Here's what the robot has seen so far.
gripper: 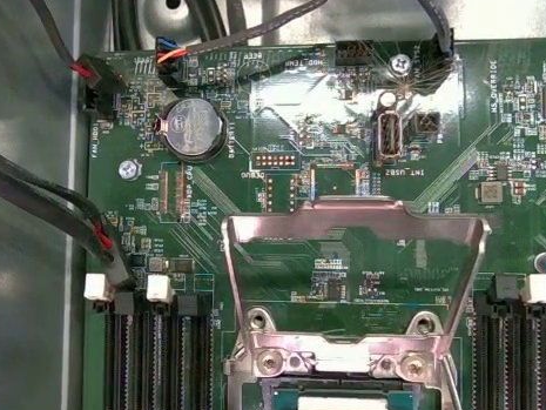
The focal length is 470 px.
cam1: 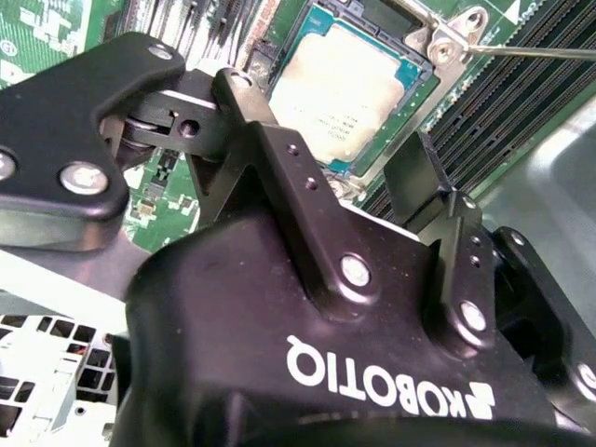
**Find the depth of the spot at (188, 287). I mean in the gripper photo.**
0.161m.

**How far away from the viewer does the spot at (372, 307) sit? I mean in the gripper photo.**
0.155m.

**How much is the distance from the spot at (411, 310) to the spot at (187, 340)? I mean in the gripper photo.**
0.076m.

